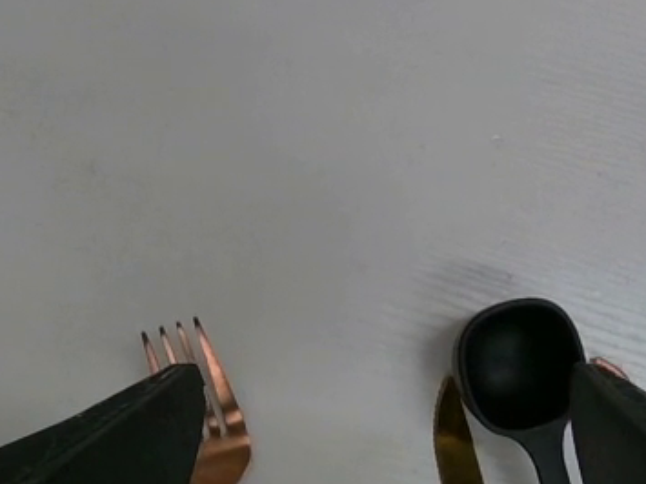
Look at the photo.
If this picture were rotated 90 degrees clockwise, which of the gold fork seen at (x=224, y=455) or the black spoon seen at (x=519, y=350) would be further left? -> the gold fork
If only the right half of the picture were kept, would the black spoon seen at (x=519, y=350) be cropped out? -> no
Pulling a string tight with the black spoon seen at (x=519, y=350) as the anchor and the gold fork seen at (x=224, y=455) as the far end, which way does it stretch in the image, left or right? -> left
